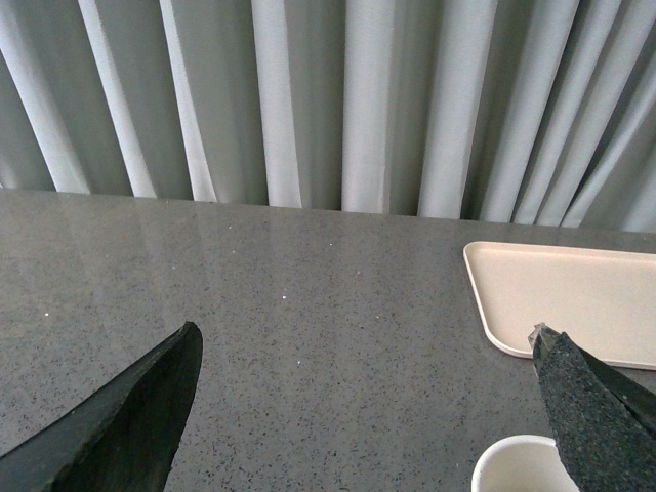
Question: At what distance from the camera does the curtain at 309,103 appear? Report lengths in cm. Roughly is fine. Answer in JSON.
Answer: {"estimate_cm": 61}

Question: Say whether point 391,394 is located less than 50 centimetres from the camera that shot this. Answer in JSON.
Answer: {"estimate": true}

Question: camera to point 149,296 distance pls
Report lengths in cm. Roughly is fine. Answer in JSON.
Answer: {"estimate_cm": 49}

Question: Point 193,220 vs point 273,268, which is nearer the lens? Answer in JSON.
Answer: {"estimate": "point 273,268"}

